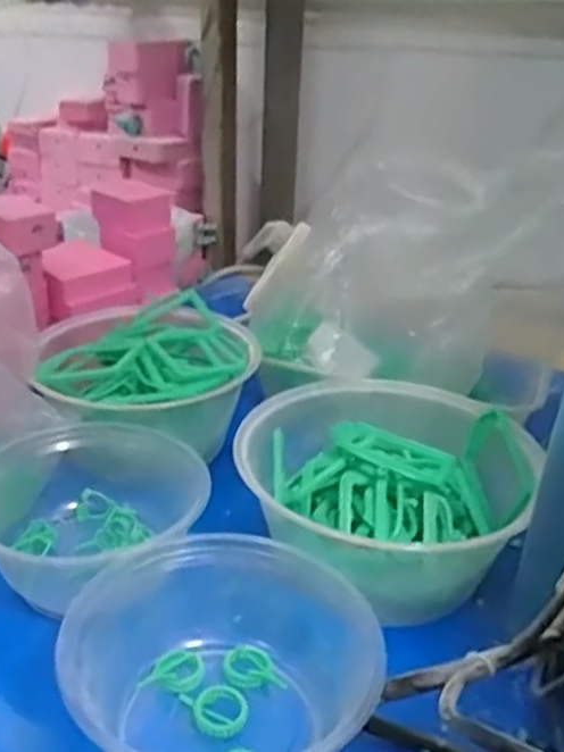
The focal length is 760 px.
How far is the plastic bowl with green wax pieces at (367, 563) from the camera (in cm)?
44.6
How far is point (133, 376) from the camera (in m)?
0.525
